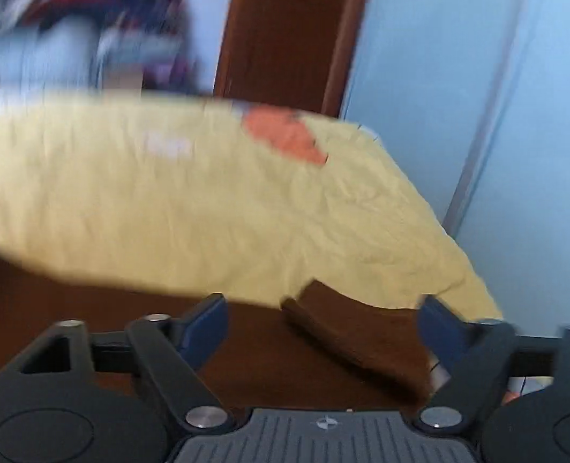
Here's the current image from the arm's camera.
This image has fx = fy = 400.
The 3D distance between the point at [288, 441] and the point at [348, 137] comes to 0.539 metres.
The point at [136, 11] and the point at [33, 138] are 1.668 metres apart.
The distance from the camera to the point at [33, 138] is 0.412 metres.
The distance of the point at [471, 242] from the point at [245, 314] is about 0.601 metres.
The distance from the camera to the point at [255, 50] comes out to 2.286 metres.
